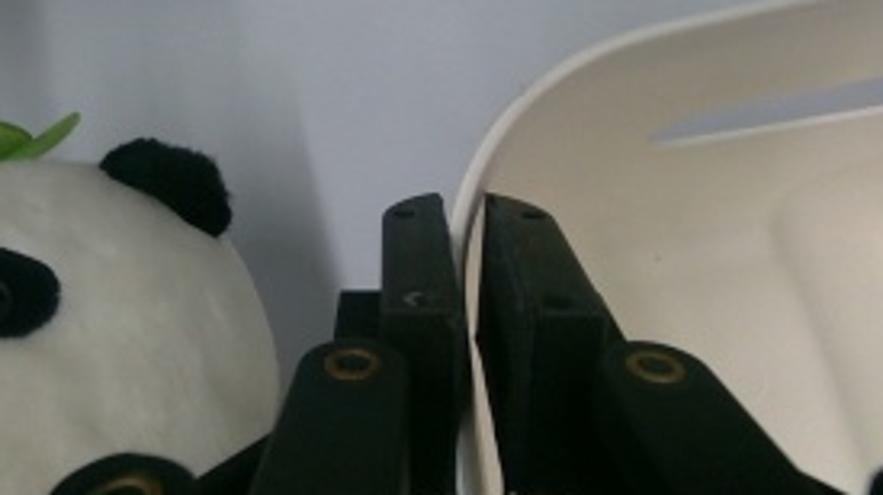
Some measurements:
Measure longest side of the black ear at <171, 175>.
1. 5 cm 2. 2 cm 3. 3 cm

3.

With the gripper opened to 3 cm, will the black ear at <171, 175> fit between the fingers?
1. Yes 2. No

1.

